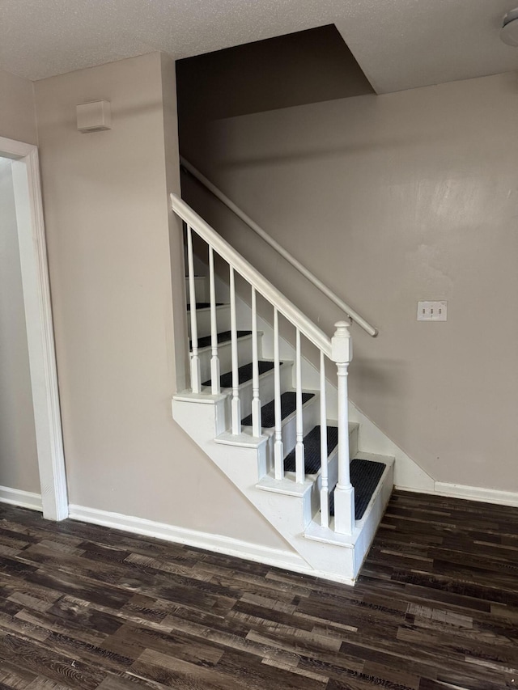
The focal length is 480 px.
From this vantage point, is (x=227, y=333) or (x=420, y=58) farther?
(x=227, y=333)

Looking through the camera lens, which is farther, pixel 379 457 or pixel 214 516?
pixel 379 457

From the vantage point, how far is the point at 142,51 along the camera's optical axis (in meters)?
2.19

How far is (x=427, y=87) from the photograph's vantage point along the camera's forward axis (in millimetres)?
2645

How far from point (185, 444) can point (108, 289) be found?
88 centimetres

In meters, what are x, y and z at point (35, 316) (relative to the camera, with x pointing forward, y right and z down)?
(2.61, -1.21, -0.15)

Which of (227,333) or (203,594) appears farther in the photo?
(227,333)

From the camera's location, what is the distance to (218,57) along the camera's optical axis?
10.5 ft

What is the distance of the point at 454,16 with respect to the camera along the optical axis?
1.90 meters

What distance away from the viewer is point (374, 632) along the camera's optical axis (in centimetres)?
179

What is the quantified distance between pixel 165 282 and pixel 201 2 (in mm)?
1131

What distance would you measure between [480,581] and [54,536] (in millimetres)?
2097

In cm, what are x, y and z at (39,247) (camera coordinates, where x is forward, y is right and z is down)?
(256, -116, -51)

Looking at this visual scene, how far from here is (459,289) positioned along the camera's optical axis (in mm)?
2719

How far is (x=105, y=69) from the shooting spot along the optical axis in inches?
91.0

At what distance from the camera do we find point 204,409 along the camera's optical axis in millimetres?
2291

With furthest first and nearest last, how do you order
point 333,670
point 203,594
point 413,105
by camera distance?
point 413,105
point 203,594
point 333,670

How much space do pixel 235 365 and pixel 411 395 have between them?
1.24 m

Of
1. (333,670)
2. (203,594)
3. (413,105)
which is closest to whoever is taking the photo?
(333,670)

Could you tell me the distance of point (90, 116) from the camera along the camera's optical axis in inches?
91.8

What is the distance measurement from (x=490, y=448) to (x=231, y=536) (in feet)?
5.08

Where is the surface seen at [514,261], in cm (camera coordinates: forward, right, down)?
(259, 137, -45)

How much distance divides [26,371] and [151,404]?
0.87 m
